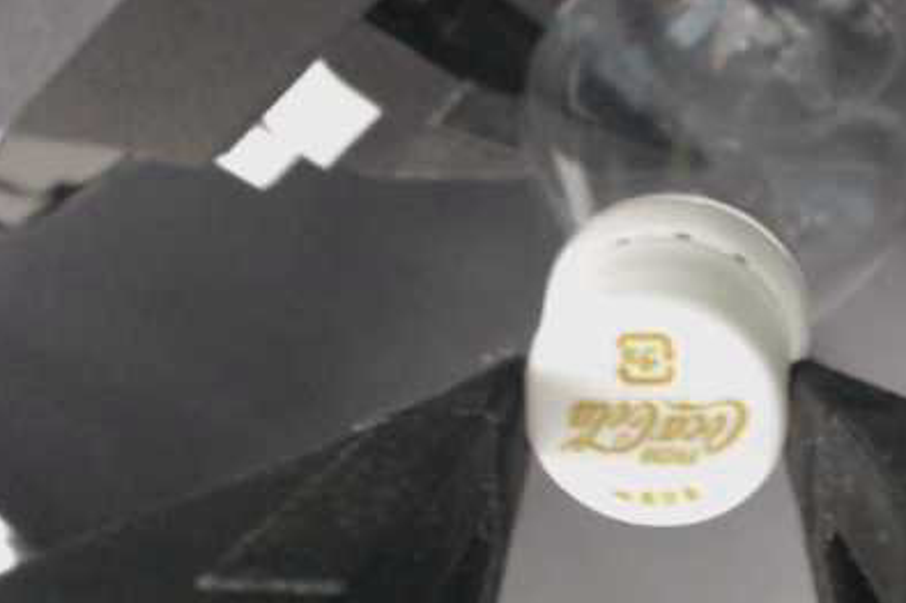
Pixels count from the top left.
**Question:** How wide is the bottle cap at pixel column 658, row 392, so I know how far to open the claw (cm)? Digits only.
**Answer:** 2.6

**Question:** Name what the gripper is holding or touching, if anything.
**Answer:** A white bottle cap

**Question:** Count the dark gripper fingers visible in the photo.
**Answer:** There are two dark gripper fingers.

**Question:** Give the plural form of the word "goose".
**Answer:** Geese

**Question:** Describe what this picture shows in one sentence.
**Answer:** A white bottle cap with gold Coca-Cola lettering sits between two dark gripper fingers, with a clear, transparent object behind it and a dark grey surface around it.

